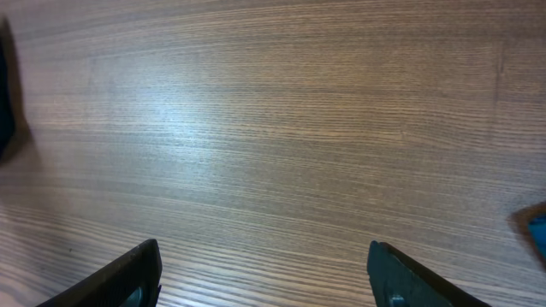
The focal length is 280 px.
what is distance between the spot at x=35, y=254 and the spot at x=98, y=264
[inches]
4.4
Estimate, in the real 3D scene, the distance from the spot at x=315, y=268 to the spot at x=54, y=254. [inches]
13.9
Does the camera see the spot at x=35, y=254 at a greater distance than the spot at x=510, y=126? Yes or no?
yes
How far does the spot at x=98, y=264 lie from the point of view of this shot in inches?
13.9
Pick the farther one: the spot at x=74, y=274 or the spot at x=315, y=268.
spot at x=74, y=274
